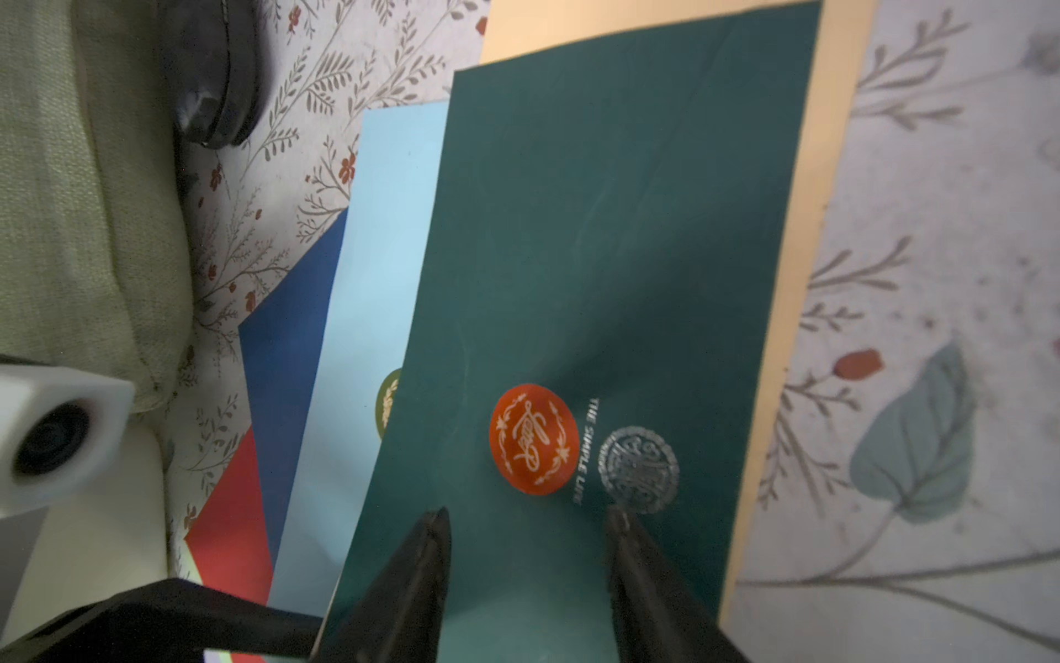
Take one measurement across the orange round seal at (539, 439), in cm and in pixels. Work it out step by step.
Actual span ≈ 2.7 cm
Edges: (490, 439), (578, 439)
Span in the image = 578 - 490 = 88 px
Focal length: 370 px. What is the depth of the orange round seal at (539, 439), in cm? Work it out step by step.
Distance = focal length * actual span / span in the image = 370 * 2.7 / 88 = 11.4 cm
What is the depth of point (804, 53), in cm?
8.9
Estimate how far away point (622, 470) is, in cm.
9.8
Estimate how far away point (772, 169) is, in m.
0.090
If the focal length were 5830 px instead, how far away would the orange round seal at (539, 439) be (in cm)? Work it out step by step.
Distance = focal length * actual span / span in the image = 5830 * 2.7 / 88 = 178.9 cm
